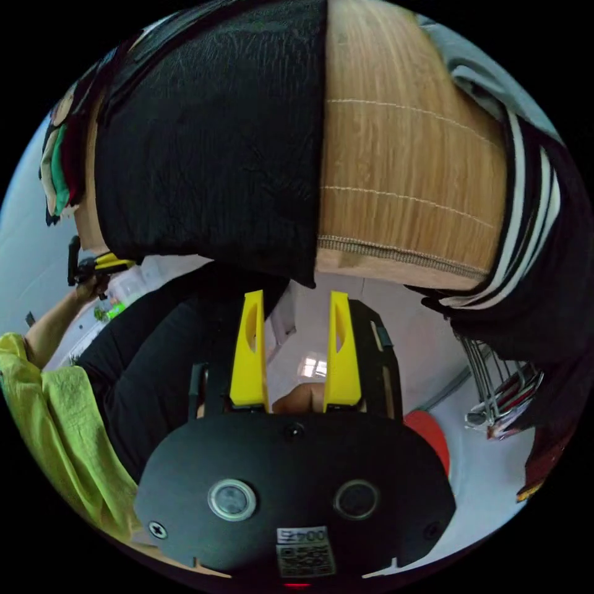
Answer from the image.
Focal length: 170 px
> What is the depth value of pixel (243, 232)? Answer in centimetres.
Approximately 11.2 cm.
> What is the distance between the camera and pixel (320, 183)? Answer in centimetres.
Approximately 8.0 cm.
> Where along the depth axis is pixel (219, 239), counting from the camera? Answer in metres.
Approximately 0.122 m.
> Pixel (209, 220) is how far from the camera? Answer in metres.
Approximately 0.114 m.
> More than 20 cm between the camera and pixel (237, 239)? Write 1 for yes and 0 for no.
0
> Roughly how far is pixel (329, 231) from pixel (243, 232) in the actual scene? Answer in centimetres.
Approximately 6.0 cm.
